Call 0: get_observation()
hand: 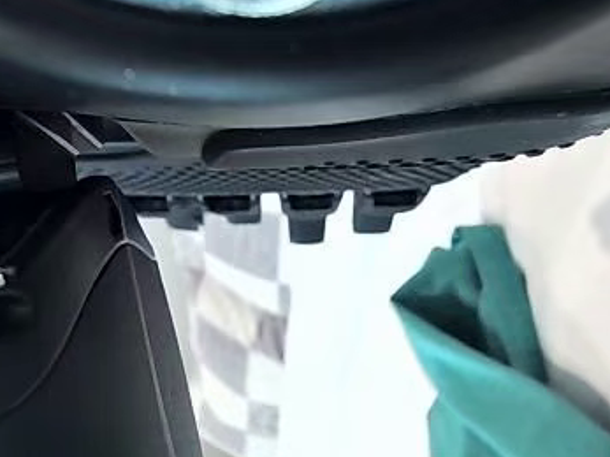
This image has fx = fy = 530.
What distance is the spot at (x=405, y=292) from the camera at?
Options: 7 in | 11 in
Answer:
11 in
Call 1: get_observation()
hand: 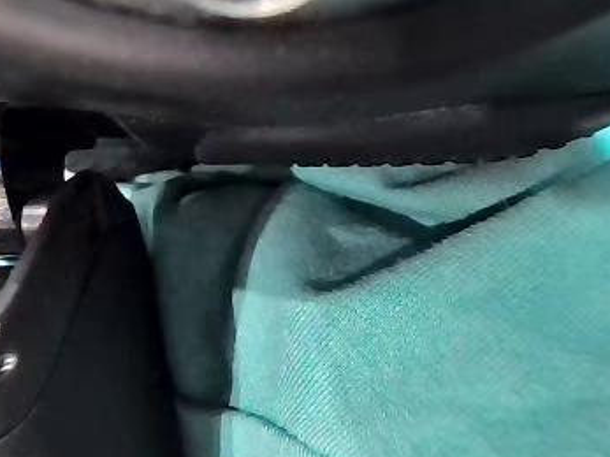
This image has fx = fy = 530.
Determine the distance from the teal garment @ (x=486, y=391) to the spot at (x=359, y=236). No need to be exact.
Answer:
1 in
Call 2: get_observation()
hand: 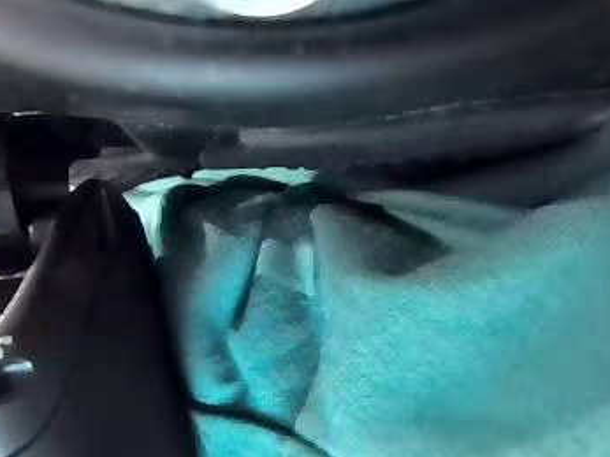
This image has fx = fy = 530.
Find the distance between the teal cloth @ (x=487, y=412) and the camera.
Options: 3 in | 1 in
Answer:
3 in
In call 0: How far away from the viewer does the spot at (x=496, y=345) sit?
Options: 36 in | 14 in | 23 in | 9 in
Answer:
9 in
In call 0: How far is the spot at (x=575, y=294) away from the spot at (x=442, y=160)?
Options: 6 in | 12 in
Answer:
6 in
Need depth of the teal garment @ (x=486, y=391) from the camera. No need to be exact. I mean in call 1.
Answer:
3 in
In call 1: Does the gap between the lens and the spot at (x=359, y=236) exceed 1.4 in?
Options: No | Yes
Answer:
Yes
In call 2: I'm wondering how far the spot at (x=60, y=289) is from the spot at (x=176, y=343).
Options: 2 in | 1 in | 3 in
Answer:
1 in
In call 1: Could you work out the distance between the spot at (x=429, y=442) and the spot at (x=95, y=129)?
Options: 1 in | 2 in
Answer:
2 in
